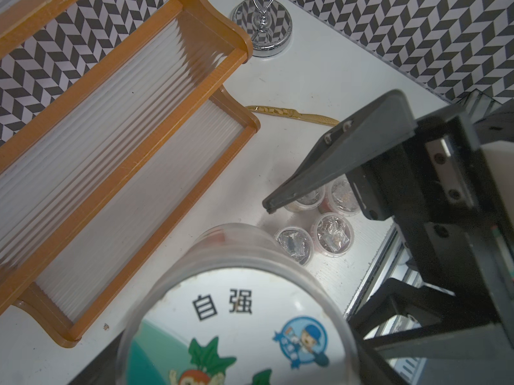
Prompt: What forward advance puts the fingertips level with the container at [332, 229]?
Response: It's 244 mm.

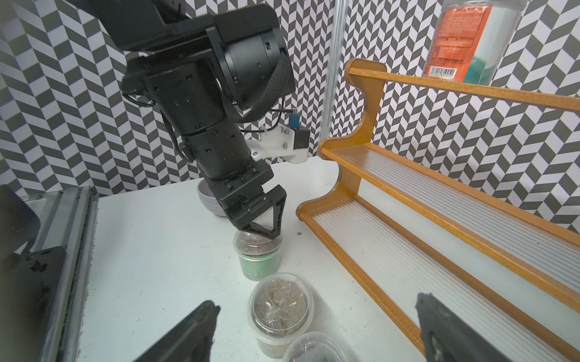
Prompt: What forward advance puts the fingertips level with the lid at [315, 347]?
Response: It's 57 mm.

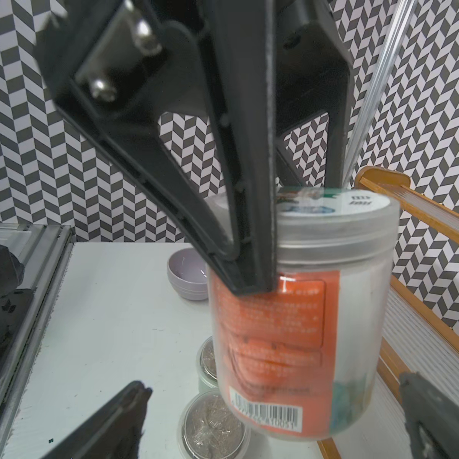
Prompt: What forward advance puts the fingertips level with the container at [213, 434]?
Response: It's 97 mm.

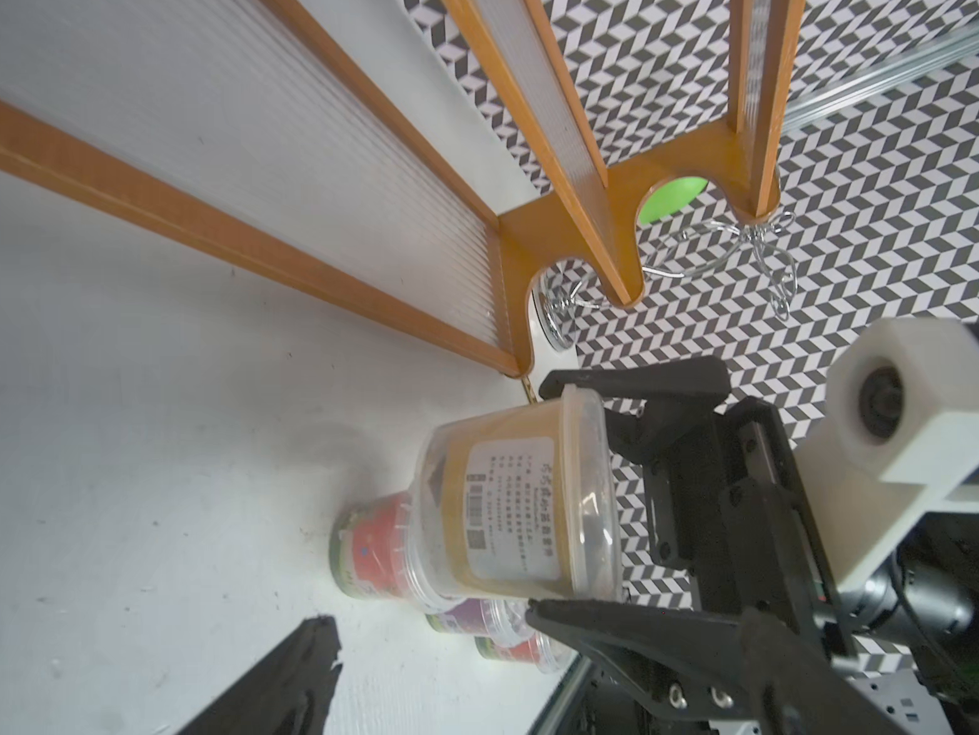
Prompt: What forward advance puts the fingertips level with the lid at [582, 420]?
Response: It's 62 mm.

